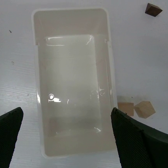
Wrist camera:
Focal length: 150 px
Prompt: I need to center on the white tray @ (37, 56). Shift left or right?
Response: left

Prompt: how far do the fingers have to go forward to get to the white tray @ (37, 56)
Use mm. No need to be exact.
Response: 136 mm

